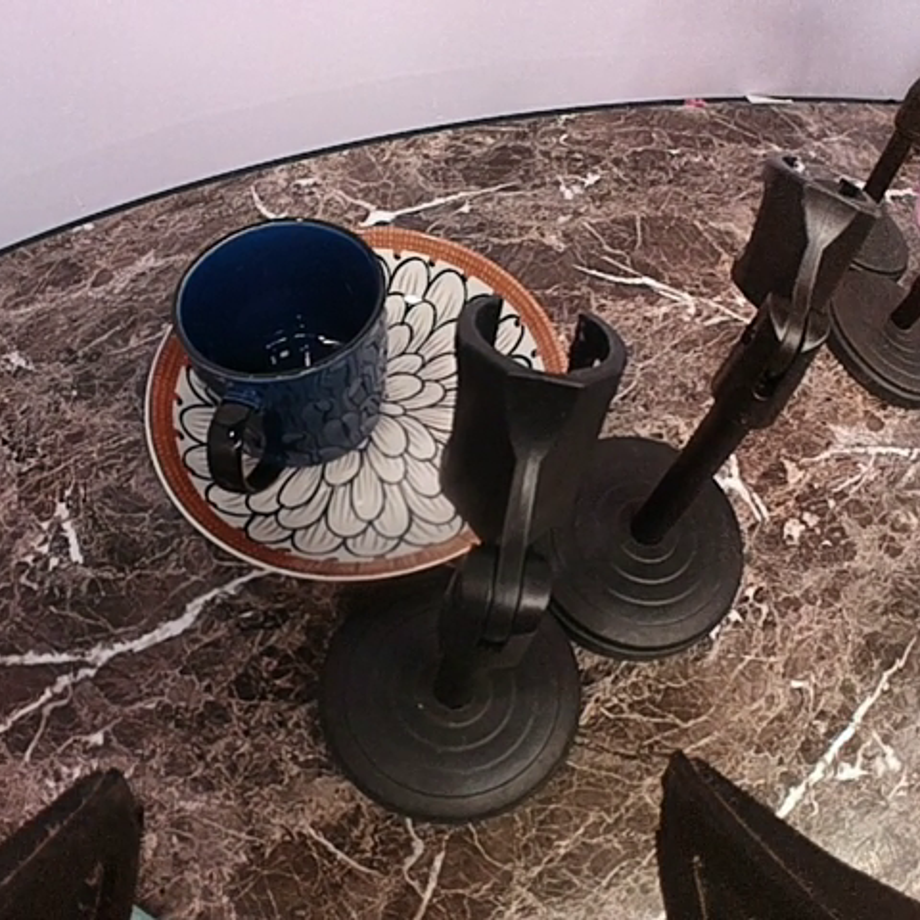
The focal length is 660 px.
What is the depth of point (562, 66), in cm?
46.9
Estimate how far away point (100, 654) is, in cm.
28.4
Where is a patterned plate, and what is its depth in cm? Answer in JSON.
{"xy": [367, 516], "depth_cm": 30.4}
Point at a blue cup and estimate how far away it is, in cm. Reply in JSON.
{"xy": [280, 305], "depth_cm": 30.6}
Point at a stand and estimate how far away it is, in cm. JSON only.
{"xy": [648, 556], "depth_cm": 27.9}
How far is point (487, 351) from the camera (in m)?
0.129
